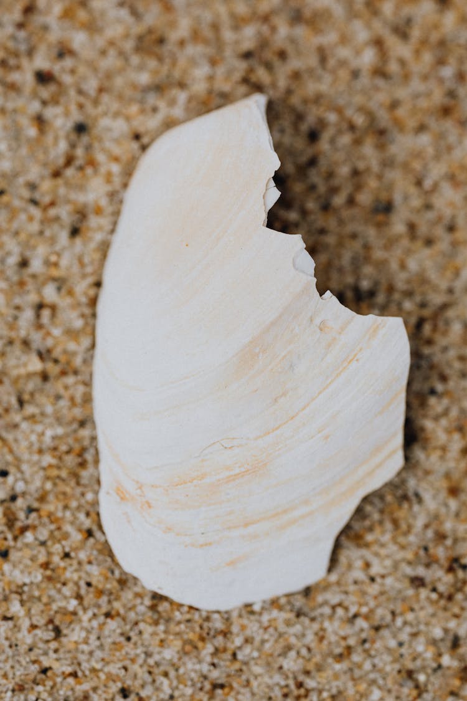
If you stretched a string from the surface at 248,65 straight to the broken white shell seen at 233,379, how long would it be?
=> approx. 43 mm
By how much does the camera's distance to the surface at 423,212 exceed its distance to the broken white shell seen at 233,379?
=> approx. 24 mm
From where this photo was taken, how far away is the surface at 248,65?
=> approx. 125 mm
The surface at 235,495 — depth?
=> approx. 107 mm
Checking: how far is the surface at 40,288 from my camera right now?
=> approx. 121 mm
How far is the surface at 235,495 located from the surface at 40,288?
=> approx. 34 mm
